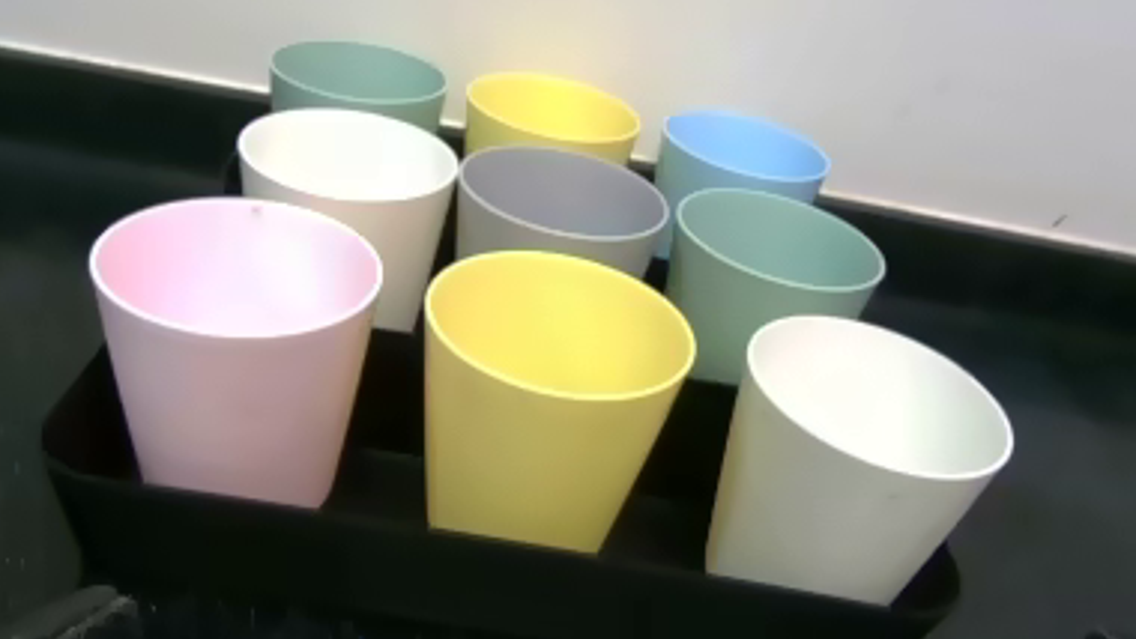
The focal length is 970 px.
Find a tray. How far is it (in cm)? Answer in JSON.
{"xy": [366, 562], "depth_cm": 26.9}
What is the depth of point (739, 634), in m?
0.285
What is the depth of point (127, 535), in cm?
26.1
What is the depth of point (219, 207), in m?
0.290
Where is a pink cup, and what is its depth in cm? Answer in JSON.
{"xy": [240, 353], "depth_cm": 24.1}
